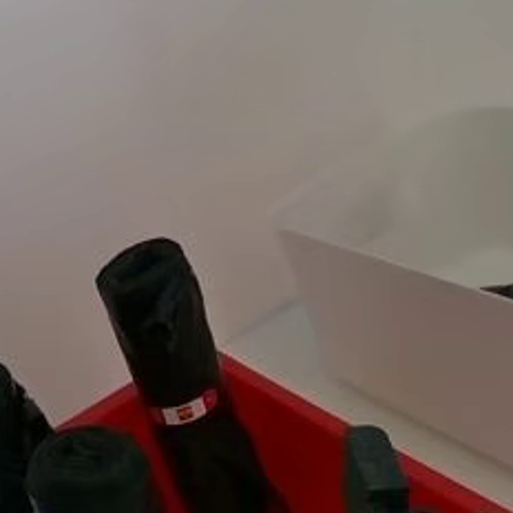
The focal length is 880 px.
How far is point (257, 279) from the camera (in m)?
0.638
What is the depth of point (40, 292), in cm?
55.6
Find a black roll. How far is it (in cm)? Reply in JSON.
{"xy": [149, 288], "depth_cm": 39.5}
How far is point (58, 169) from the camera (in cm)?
54.7
